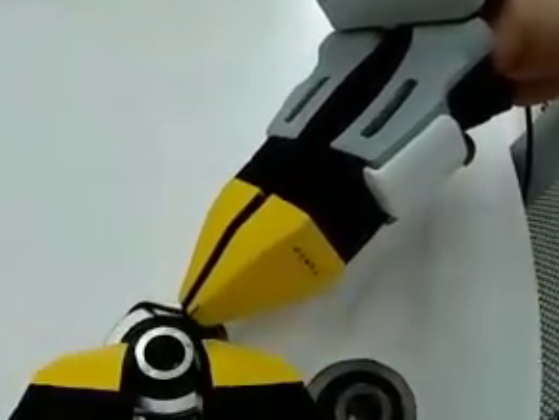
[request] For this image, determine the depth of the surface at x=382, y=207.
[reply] The depth is 11.8 cm.
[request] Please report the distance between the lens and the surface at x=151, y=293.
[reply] That's 16.0 cm.
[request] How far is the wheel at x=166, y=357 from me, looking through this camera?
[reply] 12.6 cm or so.
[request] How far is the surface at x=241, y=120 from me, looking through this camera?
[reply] About 25.0 cm.
